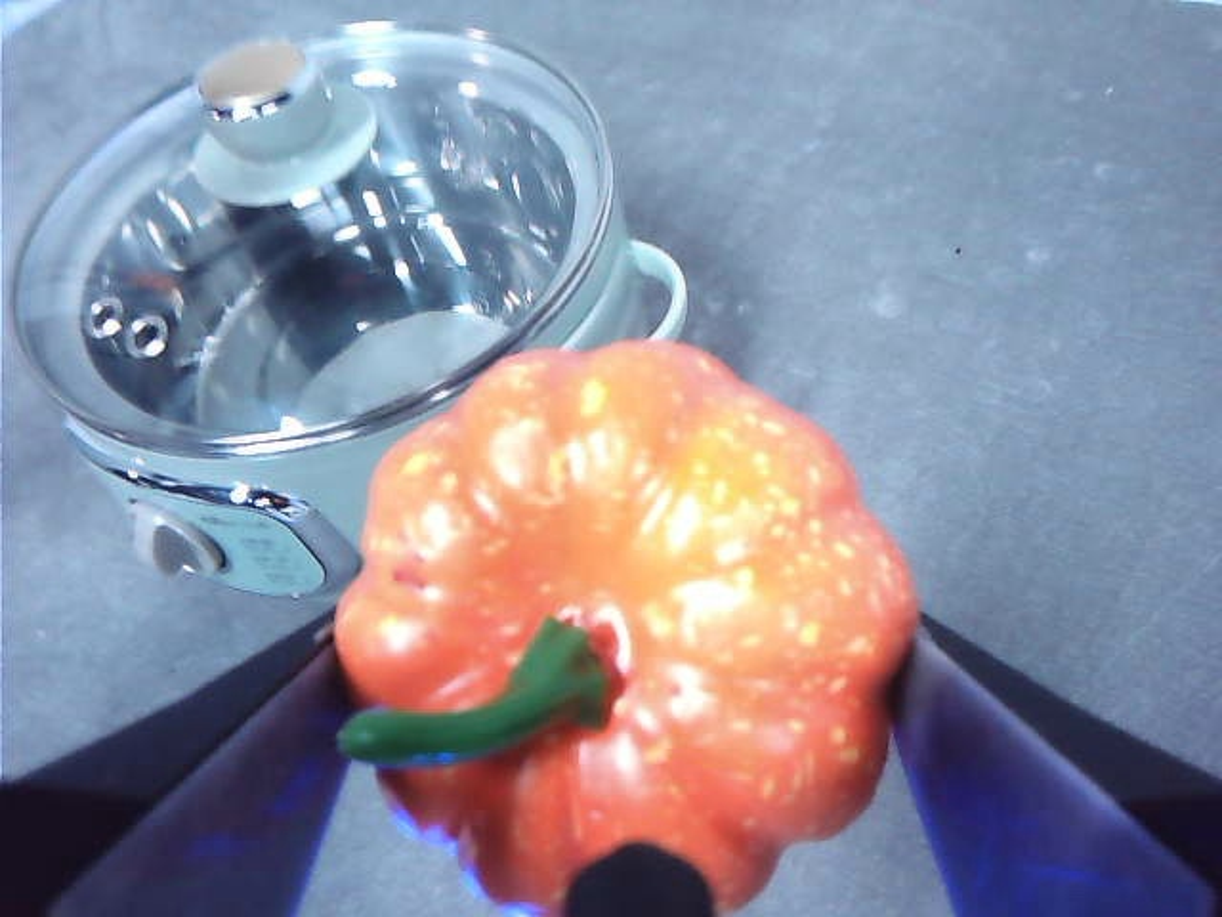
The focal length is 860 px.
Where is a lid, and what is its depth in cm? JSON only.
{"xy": [291, 258], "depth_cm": 45.0}
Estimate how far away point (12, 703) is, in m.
0.389
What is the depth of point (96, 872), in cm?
5.2
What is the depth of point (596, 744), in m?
0.096
